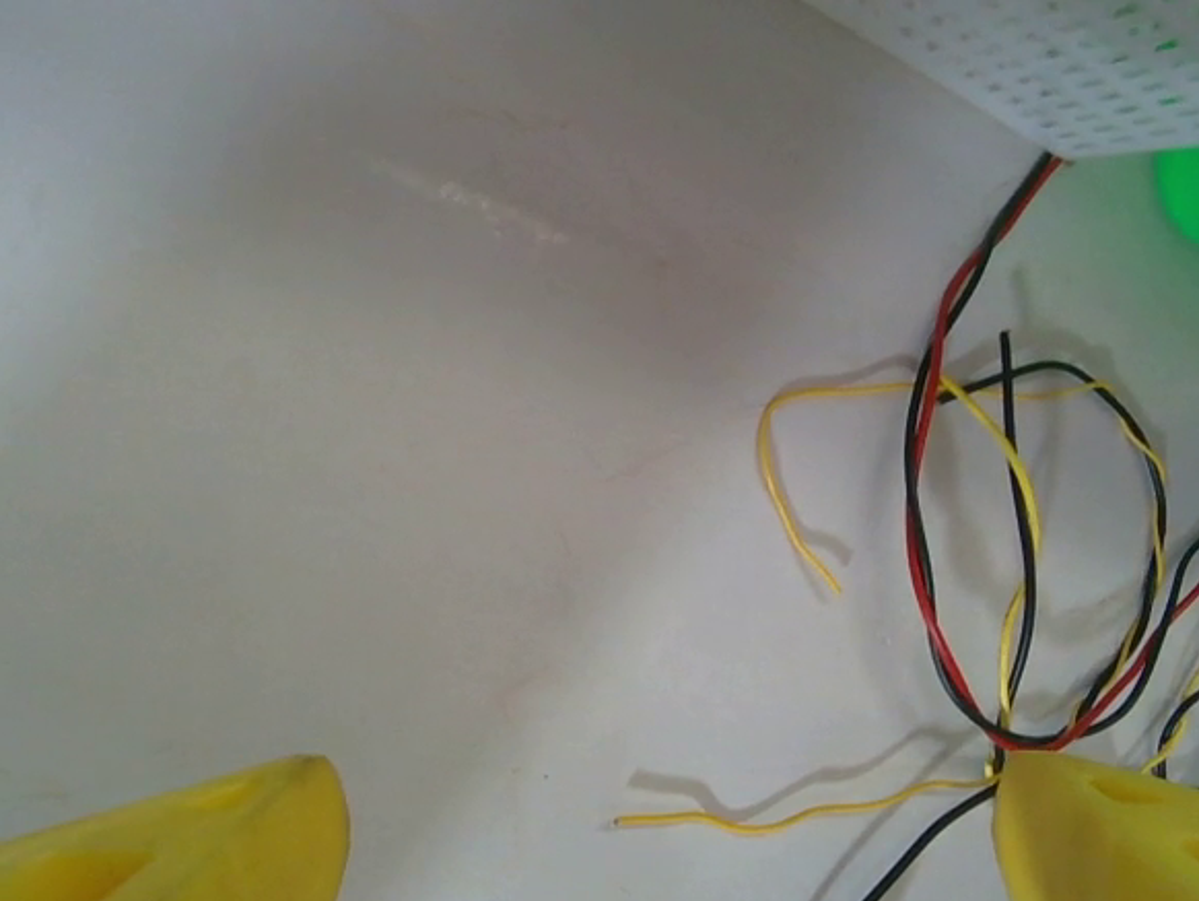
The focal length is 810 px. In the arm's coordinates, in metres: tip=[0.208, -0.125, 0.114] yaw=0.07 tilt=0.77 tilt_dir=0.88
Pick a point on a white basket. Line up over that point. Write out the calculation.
White basket: at (1092, 77)
Where the gripper would land: (416, 687)
Offset right in the picture: about 0.178 m
Offset up in the picture: about 0.167 m
Picture right, in the arm's axes = (cos(yaw), sin(yaw)) = (cos(0.07), sin(0.07)) = (0.998, 0.070)
Picture up, in the arm's axes = (-sin(yaw), cos(yaw)) = (-0.070, 0.998)
Move = offset right * picture right + offset up * picture up = 0.178 * (0.998, 0.070) + 0.167 * (-0.070, 0.998) = (0.166, 0.179) m
Goal = tip + move = (0.208, -0.125) + (0.166, 0.179) = (0.374, 0.054) m
Length of the move = sqrt(0.166^2 + 0.179^2) = 0.244 m
Already lined up (within 0.02 m)? 0.244 >= 0.02, so no
